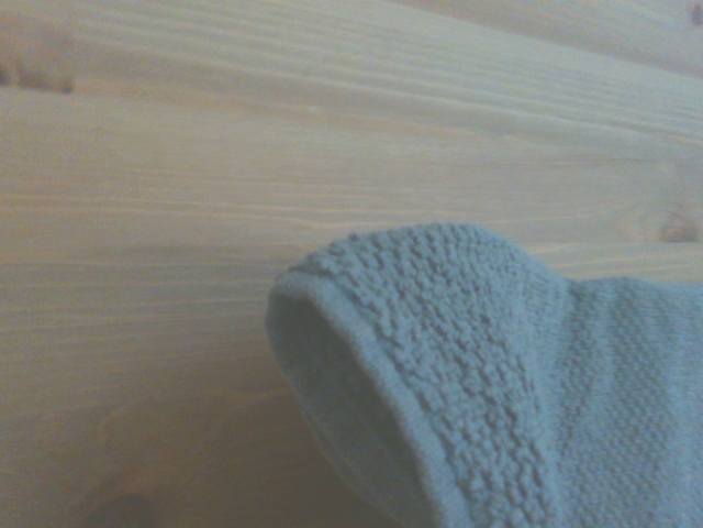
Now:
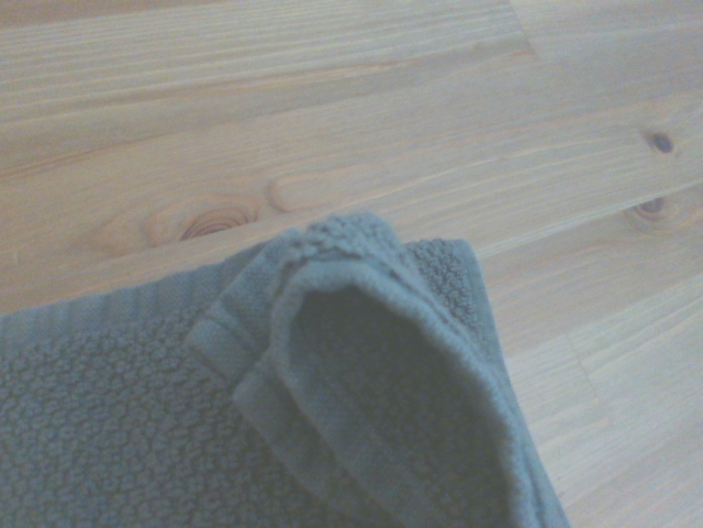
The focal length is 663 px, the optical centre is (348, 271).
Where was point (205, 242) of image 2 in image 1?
[688, 245]
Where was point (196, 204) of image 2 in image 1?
[682, 214]
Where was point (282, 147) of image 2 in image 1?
out of view
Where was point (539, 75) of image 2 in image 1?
out of view
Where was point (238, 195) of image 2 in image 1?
[701, 216]
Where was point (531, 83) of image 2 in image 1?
out of view
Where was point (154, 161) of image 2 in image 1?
[660, 174]
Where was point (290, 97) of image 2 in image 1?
out of view
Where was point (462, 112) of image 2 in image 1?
out of view
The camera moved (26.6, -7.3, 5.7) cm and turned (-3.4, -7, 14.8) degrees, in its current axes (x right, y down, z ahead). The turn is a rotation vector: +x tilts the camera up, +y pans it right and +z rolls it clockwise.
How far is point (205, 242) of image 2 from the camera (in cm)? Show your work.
In image 1: (688, 245)
Lens distortion: small
Corrected for the turn = (688, 245) rotated by (3.4, 7, -14.8) degrees = (775, 98)
Shift in x = 775 - 205 = 570 px
Pixels from centre = 775 - 348 = 427 px
Depth = (focal length * move right - pixels from centre * move ahead) / shift = (663 * 26.6 - 427 * 5.7) / 570 = (17635.8 - 2433.9) / 570 = 15201.9 / 570 = 26.7 cm
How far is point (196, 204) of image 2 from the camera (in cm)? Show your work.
In image 1: (682, 214)
Lens distortion: small
Corrected for the turn = (682, 214) rotated by (3.4, 7, -14.8) degrees = (760, 67)
Shift in x = 760 - 196 = 564 px
Pixels from centre = 760 - 348 = 412 px
Depth = (focal length * move right - pixels from centre * move ahead) / shift = (663 * 26.6 - 412 * 5.7) / 564 = (17635.8 - 2348.4) / 564 = 15287.4 / 564 = 27.1 cm
